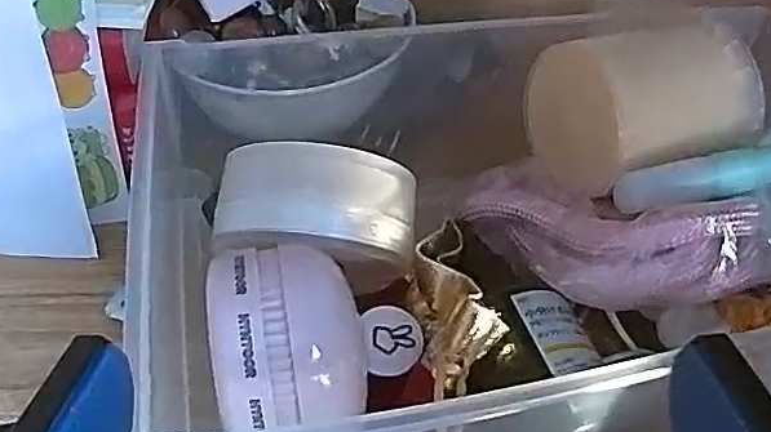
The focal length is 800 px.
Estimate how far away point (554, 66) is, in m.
0.261
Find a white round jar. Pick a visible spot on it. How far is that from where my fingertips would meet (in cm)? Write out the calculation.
Where the fingertips would meet: at (400, 345), depth ≈ 13.1 cm
White round jar: at (313, 199), depth ≈ 22.7 cm
Ahead = object depth - fingertip depth = 22.7 - 13.1 = 9.6 cm
Right of the fingertips ≈ -2.5 cm
Down from the fingertips ≈ -1.7 cm
Total distance = √(ahead² + right² + down²) = √(9.6² + (-2.5)² + (-1.7)²) = 10.1 cm
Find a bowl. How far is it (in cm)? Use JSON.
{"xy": [274, 76], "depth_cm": 28.8}
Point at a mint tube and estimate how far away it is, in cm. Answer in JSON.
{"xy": [713, 179], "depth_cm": 23.4}
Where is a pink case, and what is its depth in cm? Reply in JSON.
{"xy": [280, 341], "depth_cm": 19.2}
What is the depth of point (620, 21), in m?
0.299
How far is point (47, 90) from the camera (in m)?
0.244
